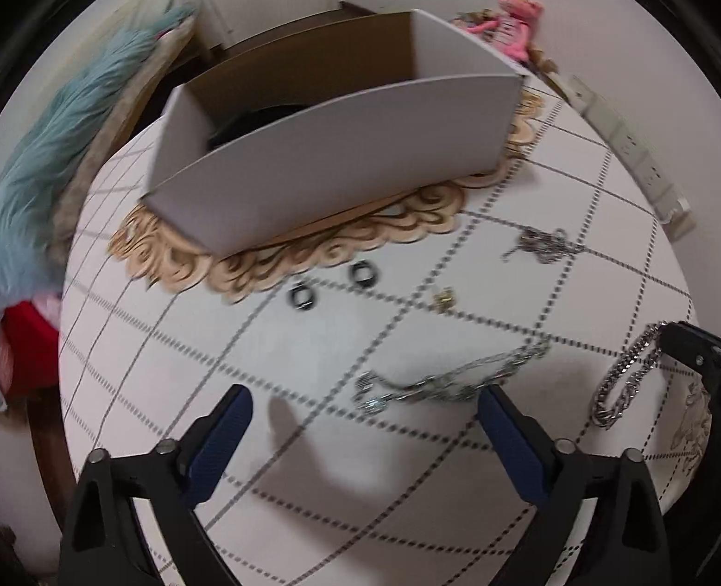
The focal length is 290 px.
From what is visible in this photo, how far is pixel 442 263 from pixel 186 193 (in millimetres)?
124

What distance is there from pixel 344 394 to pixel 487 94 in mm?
152

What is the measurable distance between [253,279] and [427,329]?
96 mm

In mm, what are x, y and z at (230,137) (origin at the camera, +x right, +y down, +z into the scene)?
(-89, -107, 160)

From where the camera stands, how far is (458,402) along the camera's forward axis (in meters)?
0.115

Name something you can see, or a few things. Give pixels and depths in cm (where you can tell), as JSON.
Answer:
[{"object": "blue fluffy blanket", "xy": [52, 143]}, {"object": "open white cardboard box", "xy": [334, 143], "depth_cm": 10.6}, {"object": "thinner silver chain", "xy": [445, 384]}, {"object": "tangled silver chain", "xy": [543, 245]}]

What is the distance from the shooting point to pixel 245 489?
113 millimetres

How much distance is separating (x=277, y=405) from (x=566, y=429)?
145 millimetres

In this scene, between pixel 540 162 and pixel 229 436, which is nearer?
pixel 229 436

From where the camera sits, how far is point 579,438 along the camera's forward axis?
0.320 feet

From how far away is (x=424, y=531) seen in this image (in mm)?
96

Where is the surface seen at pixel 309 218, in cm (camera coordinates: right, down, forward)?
(-2.7, -4.0, 14.8)

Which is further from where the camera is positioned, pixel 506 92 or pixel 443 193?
pixel 443 193

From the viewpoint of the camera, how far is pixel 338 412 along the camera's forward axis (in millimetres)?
122

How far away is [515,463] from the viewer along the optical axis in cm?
7.1

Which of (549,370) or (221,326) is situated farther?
(221,326)

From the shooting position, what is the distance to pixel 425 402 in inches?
4.63

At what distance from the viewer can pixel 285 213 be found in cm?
13.7
